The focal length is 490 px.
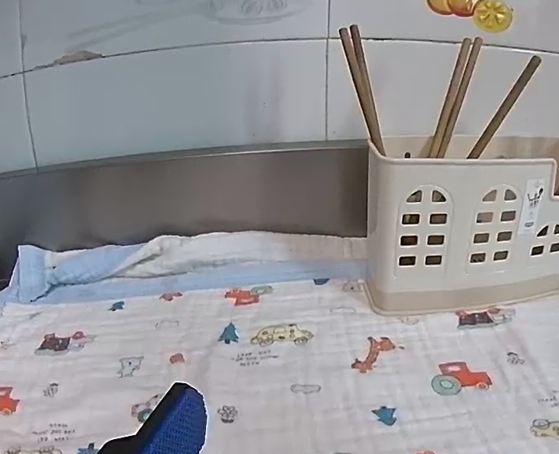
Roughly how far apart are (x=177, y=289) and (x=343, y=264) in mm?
169

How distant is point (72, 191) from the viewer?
0.494 metres

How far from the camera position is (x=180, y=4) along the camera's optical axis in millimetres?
440

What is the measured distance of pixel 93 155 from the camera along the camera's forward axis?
0.500m

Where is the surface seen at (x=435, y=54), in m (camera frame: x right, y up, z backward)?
(0.156, 0.183, -0.466)

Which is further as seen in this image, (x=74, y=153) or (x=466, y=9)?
(x=74, y=153)

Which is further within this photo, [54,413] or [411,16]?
[411,16]

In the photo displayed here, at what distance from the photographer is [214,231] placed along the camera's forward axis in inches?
20.12

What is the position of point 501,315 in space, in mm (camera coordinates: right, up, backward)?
(191, -77, -385)

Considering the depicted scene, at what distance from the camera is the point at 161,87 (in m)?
0.475

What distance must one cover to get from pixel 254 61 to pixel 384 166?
0.198m

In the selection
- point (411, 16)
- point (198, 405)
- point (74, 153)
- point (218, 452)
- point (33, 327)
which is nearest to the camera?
point (198, 405)

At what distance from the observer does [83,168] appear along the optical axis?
48.6 centimetres

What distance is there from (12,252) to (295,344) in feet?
1.210

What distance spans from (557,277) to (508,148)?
0.443 ft

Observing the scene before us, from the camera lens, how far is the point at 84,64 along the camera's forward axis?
460 mm

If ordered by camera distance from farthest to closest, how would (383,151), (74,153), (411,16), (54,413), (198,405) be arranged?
(74,153)
(411,16)
(383,151)
(54,413)
(198,405)

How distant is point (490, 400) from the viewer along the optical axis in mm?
302

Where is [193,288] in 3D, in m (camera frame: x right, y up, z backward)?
(-0.085, -0.058, -0.464)

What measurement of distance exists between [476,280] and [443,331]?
0.055m

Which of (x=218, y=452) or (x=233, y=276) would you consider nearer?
(x=218, y=452)

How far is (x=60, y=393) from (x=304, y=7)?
40.7cm

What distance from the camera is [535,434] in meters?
0.266
